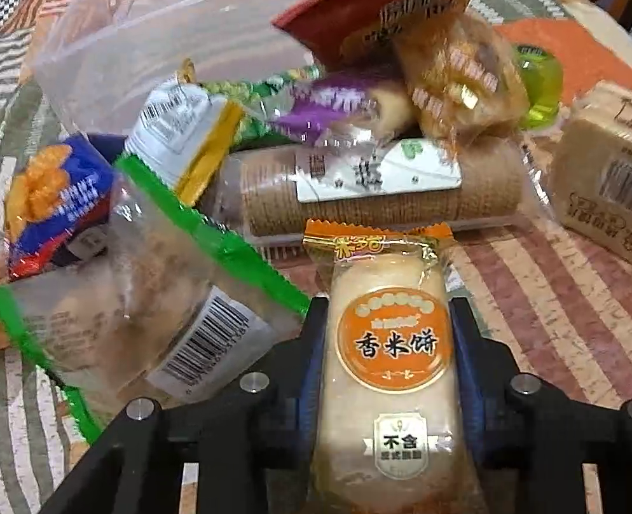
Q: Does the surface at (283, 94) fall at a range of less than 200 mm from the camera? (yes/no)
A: Yes
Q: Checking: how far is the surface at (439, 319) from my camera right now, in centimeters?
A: 9.8
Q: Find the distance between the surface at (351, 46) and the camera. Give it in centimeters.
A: 14.5
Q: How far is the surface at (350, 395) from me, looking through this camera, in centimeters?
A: 8.8
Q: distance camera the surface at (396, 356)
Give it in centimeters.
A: 9.2
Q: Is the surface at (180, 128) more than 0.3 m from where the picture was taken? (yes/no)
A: No
